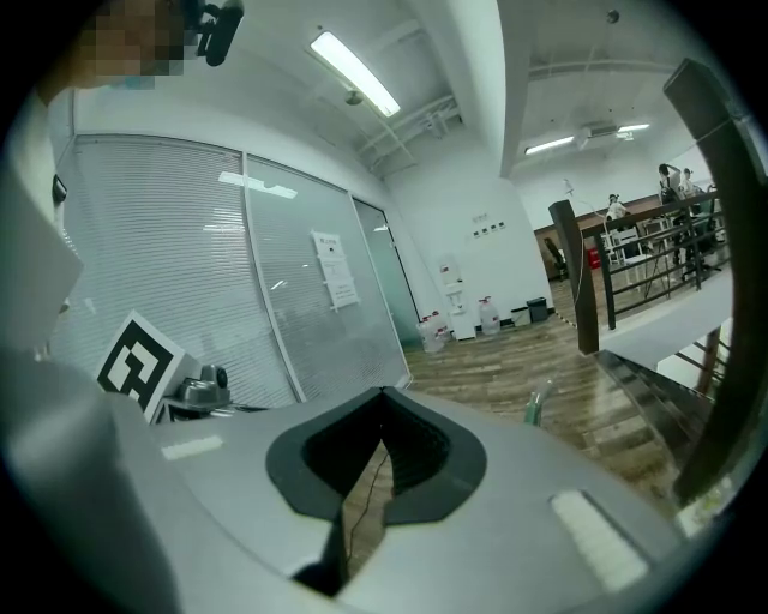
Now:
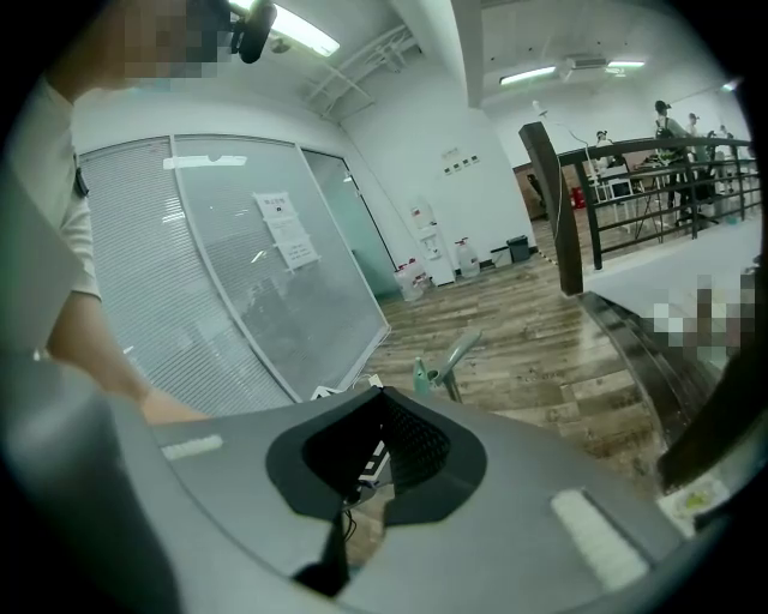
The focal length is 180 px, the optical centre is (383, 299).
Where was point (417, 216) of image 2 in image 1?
[445, 273]
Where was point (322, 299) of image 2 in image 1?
[357, 340]
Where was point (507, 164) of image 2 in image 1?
[529, 228]
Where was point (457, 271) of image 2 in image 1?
[478, 327]
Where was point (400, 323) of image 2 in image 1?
[422, 373]
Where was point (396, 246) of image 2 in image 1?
[422, 298]
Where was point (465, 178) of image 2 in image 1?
[491, 241]
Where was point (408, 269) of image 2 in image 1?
[431, 321]
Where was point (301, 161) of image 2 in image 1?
[351, 208]
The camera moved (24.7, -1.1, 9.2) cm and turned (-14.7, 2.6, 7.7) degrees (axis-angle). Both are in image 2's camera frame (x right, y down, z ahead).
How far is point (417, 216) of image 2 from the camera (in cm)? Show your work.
Match in image 1: (445, 273)
Lens distortion: small
Corrected for the turn = (445, 273) rotated by (14.7, -2.6, -7.7) degrees = (433, 215)
Shift in x = 433 - 417 = 16 px
Pixels from centre = 433 - 383 = 50 px
Depth = (focal length * move right - pixels from centre * move ahead) / shift = (180 * 24.7 - 50 * 9.2) / 16 = (4446 - 460) / 16 = 3986 / 16 = 249.1 cm
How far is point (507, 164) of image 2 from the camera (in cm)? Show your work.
Match in image 1: (529, 228)
Lens distortion: too large to triangulate
Estimated depth: about 178.8 cm
